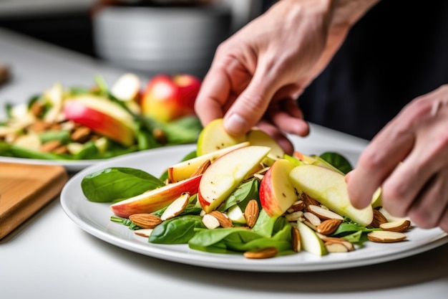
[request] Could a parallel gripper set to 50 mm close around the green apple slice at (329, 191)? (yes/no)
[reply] Yes.
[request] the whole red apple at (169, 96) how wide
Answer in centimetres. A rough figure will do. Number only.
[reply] 7
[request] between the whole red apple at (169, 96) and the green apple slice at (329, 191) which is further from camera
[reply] whole red apple
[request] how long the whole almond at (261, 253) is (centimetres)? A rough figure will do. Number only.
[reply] 2
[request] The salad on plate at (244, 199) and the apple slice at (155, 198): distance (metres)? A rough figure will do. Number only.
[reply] 0.06
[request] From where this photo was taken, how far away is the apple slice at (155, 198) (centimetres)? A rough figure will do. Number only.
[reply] 66
